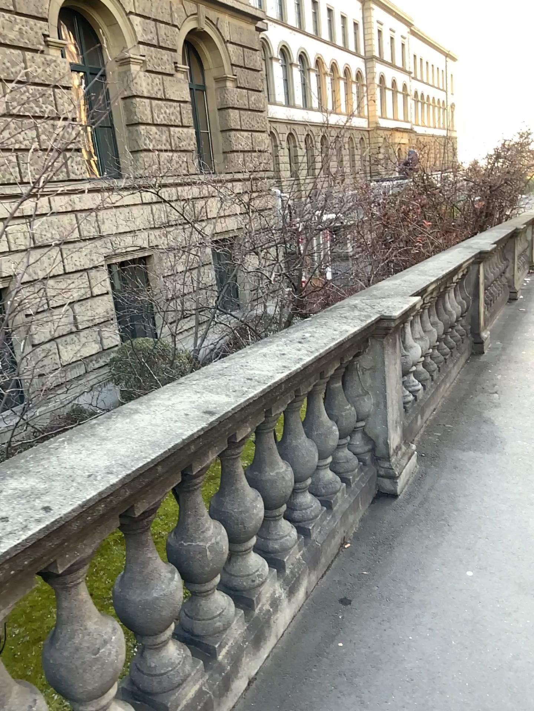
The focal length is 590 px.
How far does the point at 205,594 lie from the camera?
6.40ft

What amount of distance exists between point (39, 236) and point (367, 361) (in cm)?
187

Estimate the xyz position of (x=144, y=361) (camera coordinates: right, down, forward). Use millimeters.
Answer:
(-572, 63, 2779)

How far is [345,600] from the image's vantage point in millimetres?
2422

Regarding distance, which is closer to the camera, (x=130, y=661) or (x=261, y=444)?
(x=130, y=661)

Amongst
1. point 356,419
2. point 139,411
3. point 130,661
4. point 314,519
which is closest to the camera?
point 139,411

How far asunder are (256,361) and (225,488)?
1.53 ft

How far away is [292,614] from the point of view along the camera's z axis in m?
2.33

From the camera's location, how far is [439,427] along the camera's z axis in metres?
4.16

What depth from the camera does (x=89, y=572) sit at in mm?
2141

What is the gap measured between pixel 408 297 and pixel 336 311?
0.63 meters

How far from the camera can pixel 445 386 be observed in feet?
16.1

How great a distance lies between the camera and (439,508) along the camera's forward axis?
10.1 feet

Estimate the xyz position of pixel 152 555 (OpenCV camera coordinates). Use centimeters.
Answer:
(-32, 60, 169)

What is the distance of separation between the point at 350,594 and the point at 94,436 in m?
1.48

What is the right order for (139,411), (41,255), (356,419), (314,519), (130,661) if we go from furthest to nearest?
(356,419)
(314,519)
(41,255)
(130,661)
(139,411)

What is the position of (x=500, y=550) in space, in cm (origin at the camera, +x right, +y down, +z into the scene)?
(108, 93, 270)

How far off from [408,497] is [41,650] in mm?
2218

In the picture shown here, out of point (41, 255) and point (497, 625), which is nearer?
point (41, 255)

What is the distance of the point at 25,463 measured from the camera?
4.42 feet

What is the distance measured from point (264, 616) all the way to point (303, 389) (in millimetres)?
892

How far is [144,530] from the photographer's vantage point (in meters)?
1.63
